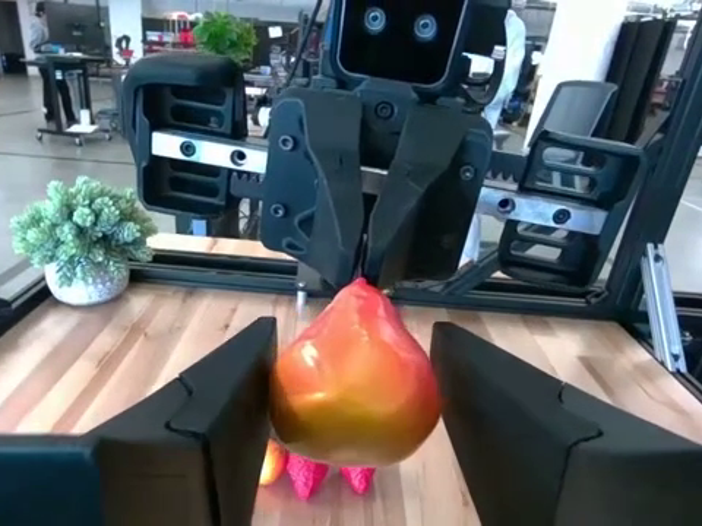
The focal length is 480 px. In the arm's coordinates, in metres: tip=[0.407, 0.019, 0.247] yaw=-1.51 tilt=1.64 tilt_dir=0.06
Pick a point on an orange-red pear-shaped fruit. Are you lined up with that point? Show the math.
Orange-red pear-shaped fruit: pixel (354, 382)
Where the gripper would land, going straight down: (356, 348)
Gap right in the image ≈ -0.003 m
Gap up in the image ≈ -0.025 m
Image right, in the arm's axes = (cos(yaw), sin(yaw)) = (cos(-1.51), sin(-1.51)) = (0.061, -0.998)
Image up, in the arm's axes = (-sin(yaw), cos(yaw)) = (0.998, 0.061)
Move = gap right × image right + gap up × image up = -0.003 × (0.061, -0.998) + (-0.025) × (0.998, 0.061) = (-0.025, 0.001) m
Goal = tip + move = (0.407, 0.019) + (-0.025, 0.001) = (0.382, 0.020) m
Distance to move = √((-0.025)² + 0.001²) = 0.025 m
Lined up (within 0.02 m)? 0.025 ≥ 0.02, so no
